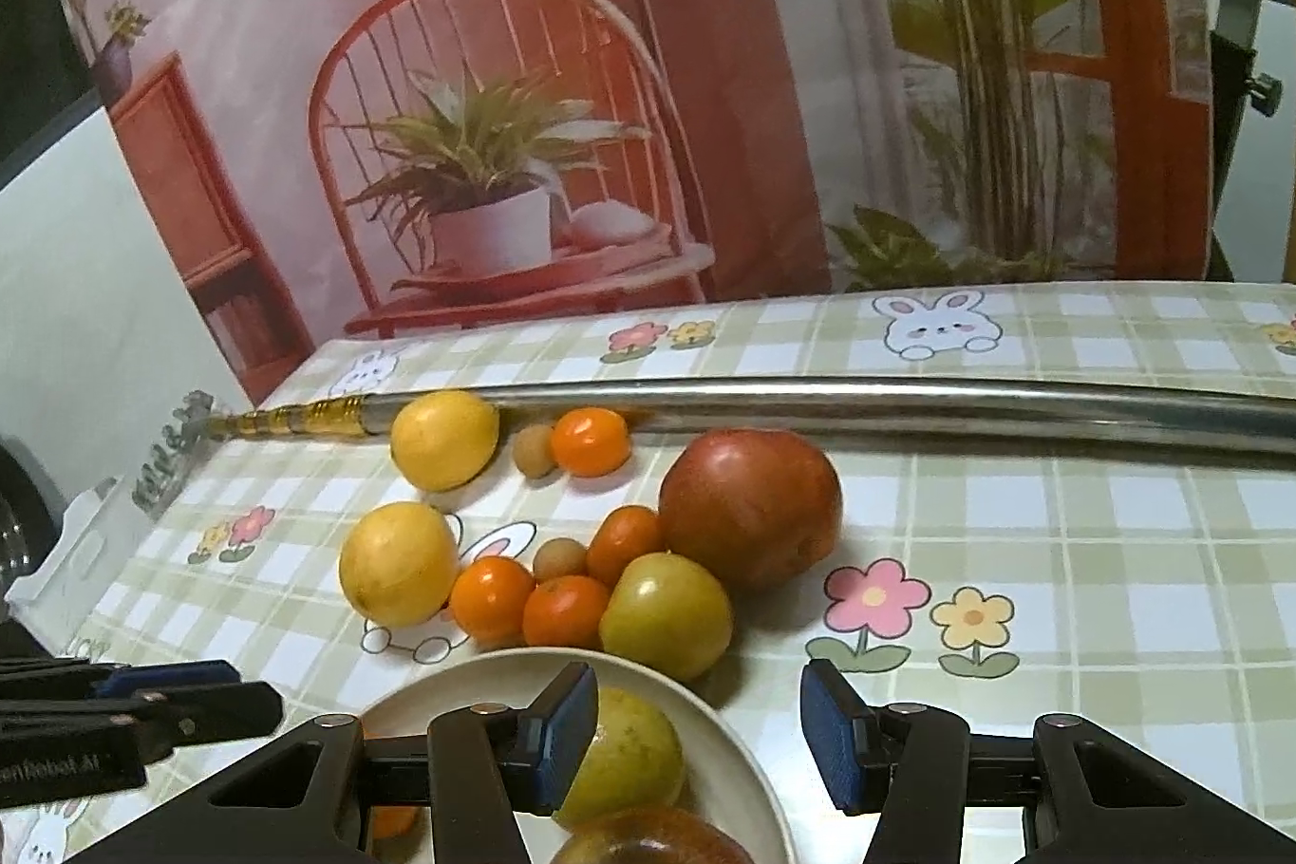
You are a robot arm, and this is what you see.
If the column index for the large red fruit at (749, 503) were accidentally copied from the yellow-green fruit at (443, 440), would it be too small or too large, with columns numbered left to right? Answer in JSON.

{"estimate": "too small"}

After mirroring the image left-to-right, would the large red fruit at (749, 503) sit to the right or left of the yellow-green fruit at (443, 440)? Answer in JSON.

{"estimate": "left"}

